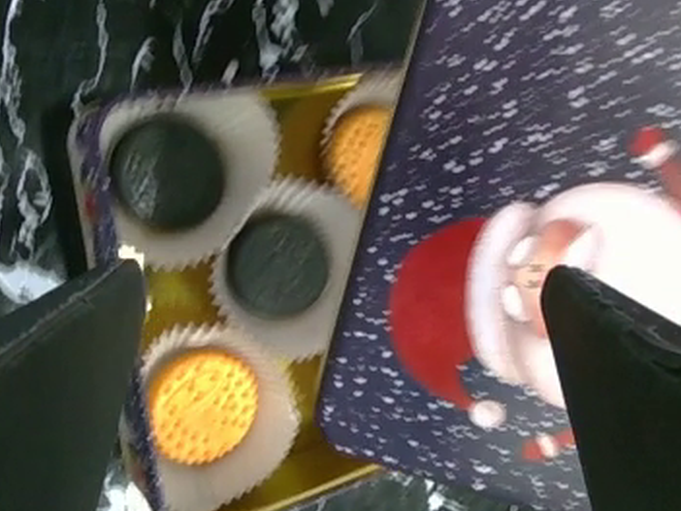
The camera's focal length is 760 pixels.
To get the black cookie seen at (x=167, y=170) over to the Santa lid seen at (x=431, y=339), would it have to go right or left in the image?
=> right
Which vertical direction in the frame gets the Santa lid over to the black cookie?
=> up
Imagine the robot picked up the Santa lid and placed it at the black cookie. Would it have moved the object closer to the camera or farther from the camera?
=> farther
